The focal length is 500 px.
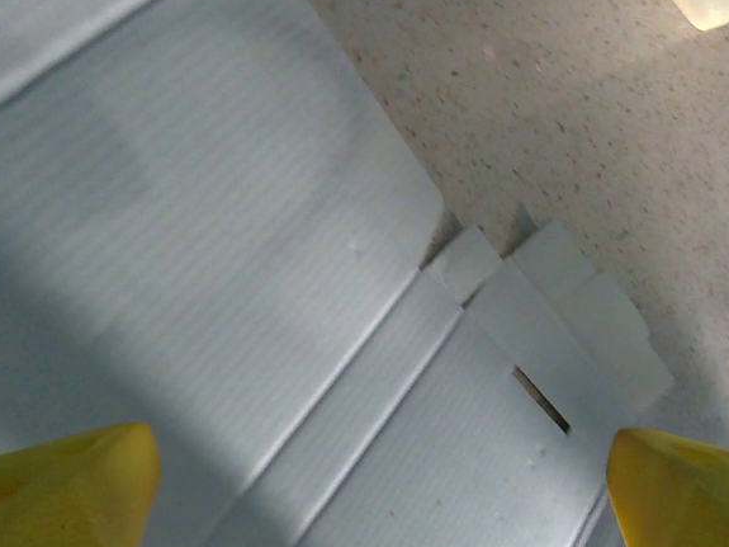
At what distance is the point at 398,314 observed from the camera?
0.669 feet

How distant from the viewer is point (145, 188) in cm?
15.7

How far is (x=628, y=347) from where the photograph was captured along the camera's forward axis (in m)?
0.280

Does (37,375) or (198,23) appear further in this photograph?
(198,23)

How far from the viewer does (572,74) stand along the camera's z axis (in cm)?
25.6

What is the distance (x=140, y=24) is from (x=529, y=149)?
0.175 m

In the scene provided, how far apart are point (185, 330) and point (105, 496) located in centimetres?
8.9

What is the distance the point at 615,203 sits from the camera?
0.274m

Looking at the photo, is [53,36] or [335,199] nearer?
[53,36]

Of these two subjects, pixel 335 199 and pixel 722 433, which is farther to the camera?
pixel 722 433

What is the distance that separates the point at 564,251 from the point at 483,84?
0.094 meters

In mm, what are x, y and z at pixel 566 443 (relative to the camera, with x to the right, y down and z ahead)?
(106, 89, 255)

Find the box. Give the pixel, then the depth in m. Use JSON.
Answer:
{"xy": [287, 287], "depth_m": 0.181}

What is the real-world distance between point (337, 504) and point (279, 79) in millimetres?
162

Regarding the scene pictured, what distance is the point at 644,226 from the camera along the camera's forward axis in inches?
11.33

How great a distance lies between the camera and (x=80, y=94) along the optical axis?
0.149m

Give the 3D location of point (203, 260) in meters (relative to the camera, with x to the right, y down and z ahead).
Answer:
(-0.054, -0.004, 0.166)

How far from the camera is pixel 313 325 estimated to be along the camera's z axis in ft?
0.609
